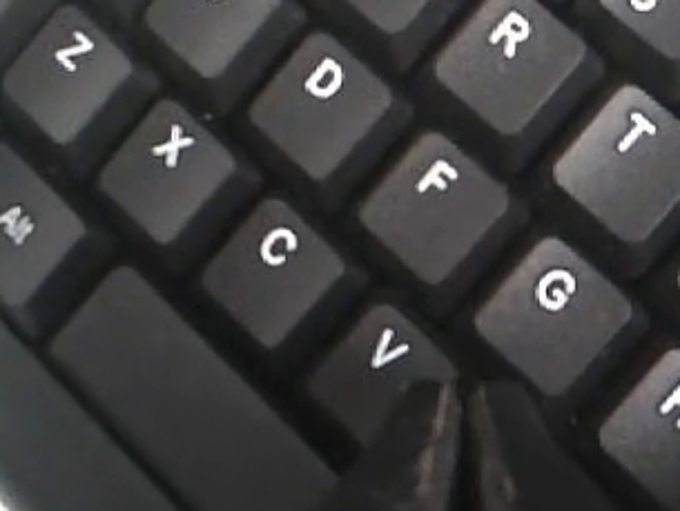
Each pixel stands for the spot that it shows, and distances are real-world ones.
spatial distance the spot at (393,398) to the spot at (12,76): 6.6 cm
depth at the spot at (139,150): 14.2 cm
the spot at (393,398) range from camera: 13.0 cm
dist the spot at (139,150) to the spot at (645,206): 6.4 cm
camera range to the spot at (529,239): 12.7 cm
